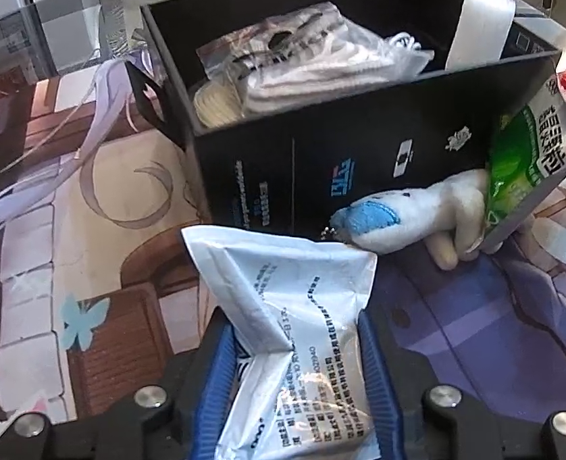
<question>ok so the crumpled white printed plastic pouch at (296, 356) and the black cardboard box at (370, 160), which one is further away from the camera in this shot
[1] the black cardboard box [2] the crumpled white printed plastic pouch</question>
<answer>1</answer>
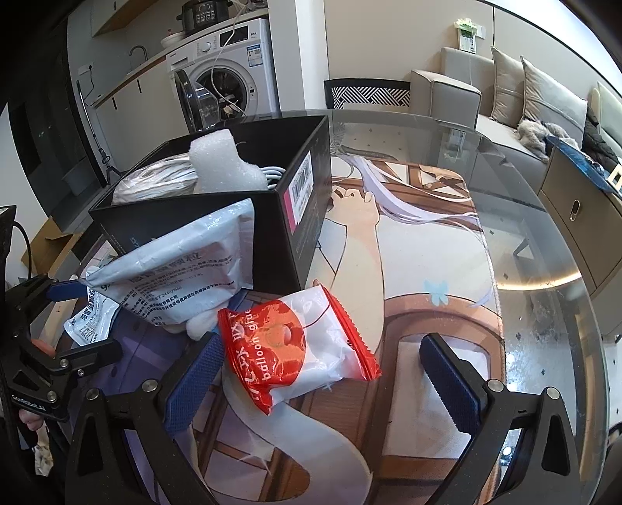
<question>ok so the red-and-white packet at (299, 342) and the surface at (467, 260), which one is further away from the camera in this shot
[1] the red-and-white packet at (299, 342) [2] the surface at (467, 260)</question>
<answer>2</answer>
